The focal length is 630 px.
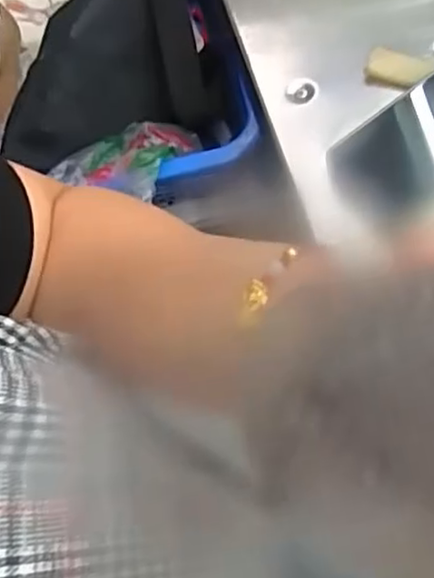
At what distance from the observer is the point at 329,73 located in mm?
499

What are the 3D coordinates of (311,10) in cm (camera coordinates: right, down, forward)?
(8.3, -24.4, 53.0)

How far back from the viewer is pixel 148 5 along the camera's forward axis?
546 mm

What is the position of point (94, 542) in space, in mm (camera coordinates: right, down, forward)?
(-32, 69, 186)

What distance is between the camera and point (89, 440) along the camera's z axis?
19.4cm

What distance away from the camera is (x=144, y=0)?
543mm

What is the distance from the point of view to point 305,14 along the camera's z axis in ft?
1.740

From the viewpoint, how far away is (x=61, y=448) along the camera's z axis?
188 mm

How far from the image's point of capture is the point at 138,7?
549mm

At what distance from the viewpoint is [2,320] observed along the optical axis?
194 mm

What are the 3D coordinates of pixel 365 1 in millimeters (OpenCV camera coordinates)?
(128, -248, 516)

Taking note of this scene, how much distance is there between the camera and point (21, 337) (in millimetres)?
202
